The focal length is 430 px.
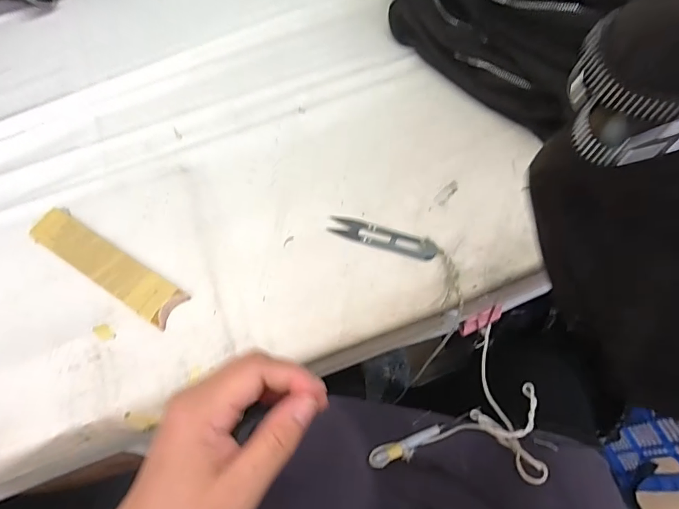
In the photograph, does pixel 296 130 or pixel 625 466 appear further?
pixel 625 466

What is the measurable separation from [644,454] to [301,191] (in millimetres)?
898

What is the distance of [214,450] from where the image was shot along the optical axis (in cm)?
21.1

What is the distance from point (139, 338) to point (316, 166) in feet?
0.762

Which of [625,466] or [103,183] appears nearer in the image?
[103,183]

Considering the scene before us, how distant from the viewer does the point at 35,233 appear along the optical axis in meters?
0.403

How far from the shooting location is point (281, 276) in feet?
1.258

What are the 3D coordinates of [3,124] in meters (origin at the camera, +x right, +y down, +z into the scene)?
(-0.392, -0.152, 0.496)

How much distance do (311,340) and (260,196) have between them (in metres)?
0.157

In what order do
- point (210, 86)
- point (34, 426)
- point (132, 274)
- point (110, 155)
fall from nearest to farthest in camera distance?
point (34, 426) → point (132, 274) → point (110, 155) → point (210, 86)

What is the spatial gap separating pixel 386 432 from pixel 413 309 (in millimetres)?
191

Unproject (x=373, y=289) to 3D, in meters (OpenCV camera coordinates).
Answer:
(0.030, 0.031, 0.376)

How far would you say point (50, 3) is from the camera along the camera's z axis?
612mm

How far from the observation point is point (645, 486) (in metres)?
0.868

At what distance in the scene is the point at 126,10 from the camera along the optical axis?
0.603 m

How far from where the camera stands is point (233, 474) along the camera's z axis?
0.210m

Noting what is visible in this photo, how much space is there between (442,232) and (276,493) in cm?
28.1

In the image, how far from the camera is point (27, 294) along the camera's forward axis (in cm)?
36.8

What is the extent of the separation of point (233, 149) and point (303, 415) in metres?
0.318

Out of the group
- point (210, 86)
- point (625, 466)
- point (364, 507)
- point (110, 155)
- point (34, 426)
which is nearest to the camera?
point (34, 426)

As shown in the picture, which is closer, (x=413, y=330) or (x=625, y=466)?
(x=413, y=330)

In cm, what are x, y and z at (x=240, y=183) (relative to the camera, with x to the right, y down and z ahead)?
(-10.0, -7.2, 43.1)

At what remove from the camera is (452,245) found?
0.402 meters
